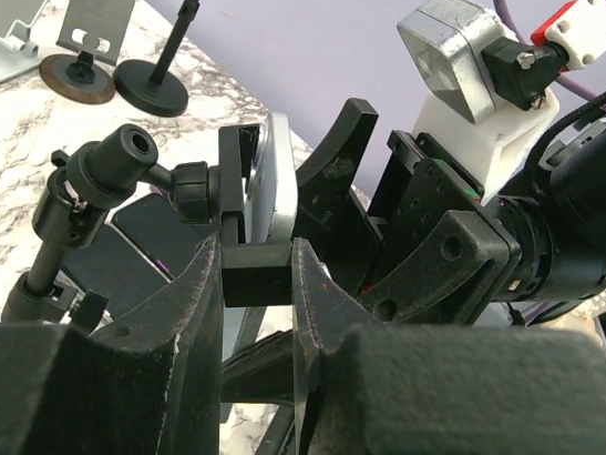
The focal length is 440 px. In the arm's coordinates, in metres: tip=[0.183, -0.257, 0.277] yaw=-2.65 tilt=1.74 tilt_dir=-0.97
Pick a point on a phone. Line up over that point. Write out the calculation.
Phone: at (270, 191)
Going straight down, the gripper lands at: (261, 249)
Gap right in the picture ≈ -0.006 m (measured parallel to the ground, though from here the point appears right of the landing spot)
Gap up in the picture ≈ 0.010 m
Picture right, in the arm's axes = (cos(yaw), sin(yaw)) = (cos(-2.65), sin(-2.65)) = (-0.882, -0.472)
Picture up, in the arm's axes = (-sin(yaw), cos(yaw)) = (0.472, -0.882)
Move = gap right · picture right + gap up · picture up = -0.006 · (-0.882, -0.472) + 0.010 · (0.472, -0.882) = (0.010, -0.006) m
Goal = tip + move = (0.183, -0.257) + (0.010, -0.006) = (0.193, -0.263) m
Length of the move = √(0.010² + (-0.006)²) = 0.012 m
Lined up to begin with (within 0.02 m)? 0.012 < 0.02, so yes
